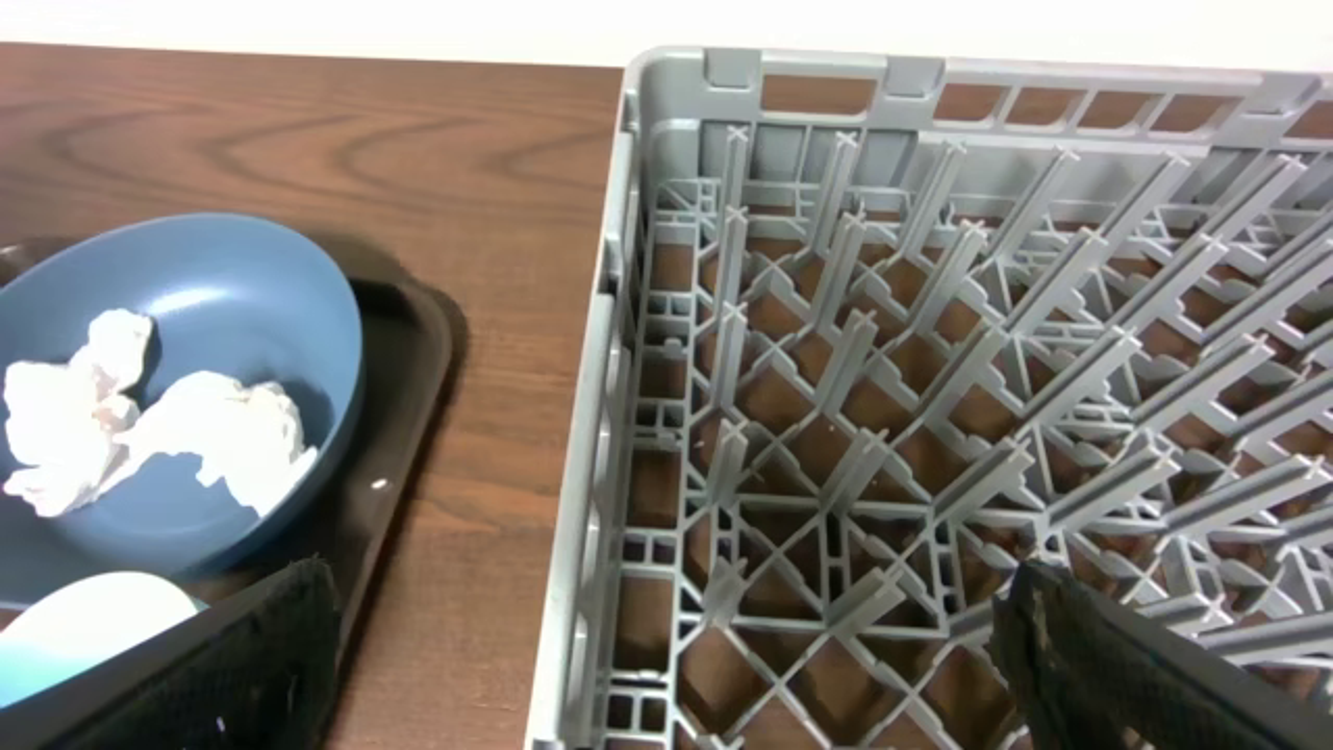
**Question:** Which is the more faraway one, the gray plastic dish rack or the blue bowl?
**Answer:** Farther: the blue bowl

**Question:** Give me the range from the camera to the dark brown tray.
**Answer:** The depth is 372 millimetres.

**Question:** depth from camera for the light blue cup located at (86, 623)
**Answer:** That's 230 millimetres.

